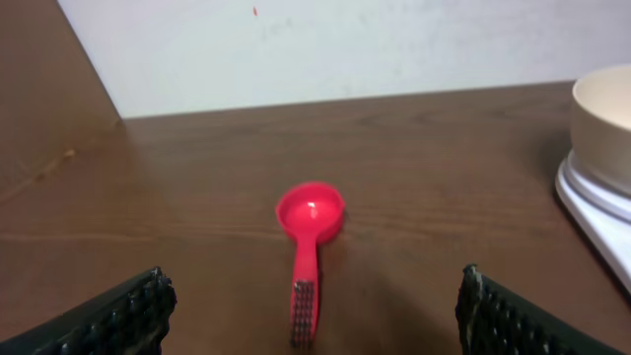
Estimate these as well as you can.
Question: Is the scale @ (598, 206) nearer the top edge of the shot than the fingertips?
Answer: Yes.

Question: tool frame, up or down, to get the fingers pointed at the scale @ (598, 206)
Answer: Down.

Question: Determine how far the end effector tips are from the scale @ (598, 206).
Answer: 29 centimeters.

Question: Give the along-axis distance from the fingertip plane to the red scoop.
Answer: 22 centimeters.

